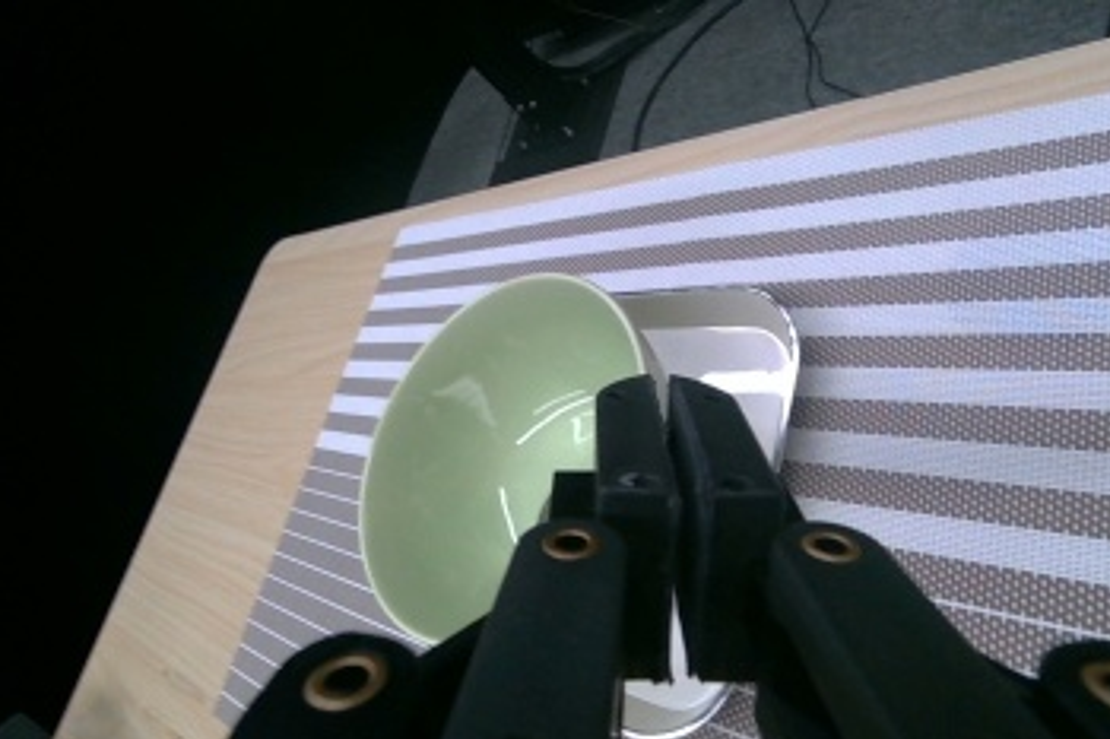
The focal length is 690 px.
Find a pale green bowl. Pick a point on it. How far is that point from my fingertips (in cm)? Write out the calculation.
Where the fingertips would meet: at (643, 420), depth ≈ 11.2 cm
Pale green bowl: at (483, 426), depth ≈ 27.1 cm
Forward = object depth - fingertip depth = 27.1 - 11.2 = 15.9 cm
Right of the fingertips ≈ -5.0 cm
Down from the fingertips ≈ 1.2 cm
Total distance = √(forward² + right² + down²) = √(15.9² + (-5.0)² + 1.2²) = 16.7 cm
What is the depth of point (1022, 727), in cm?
4.7
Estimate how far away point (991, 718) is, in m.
0.048
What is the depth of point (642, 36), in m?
1.535
